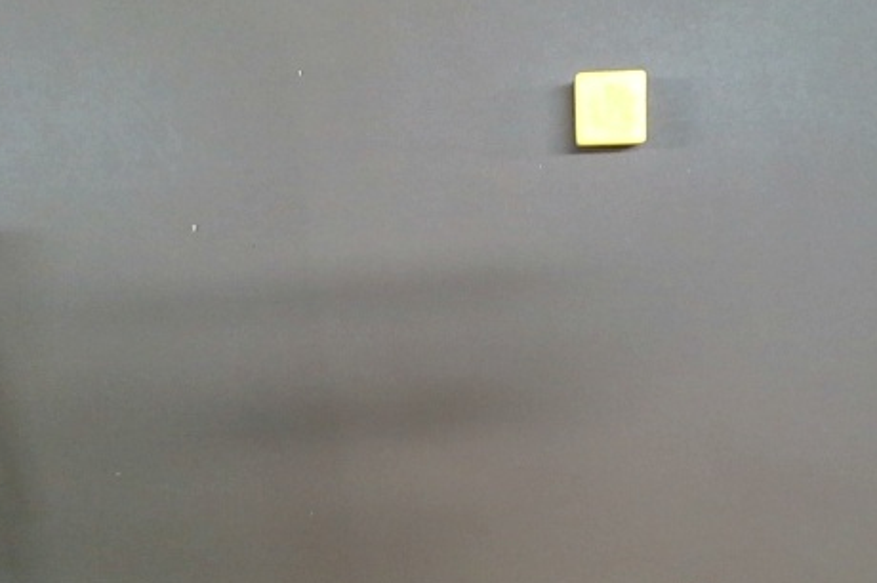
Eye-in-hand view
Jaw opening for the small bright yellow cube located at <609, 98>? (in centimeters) About 5.2 centimeters, judging by the image.
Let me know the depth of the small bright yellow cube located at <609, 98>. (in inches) 21.3 inches from the camera.
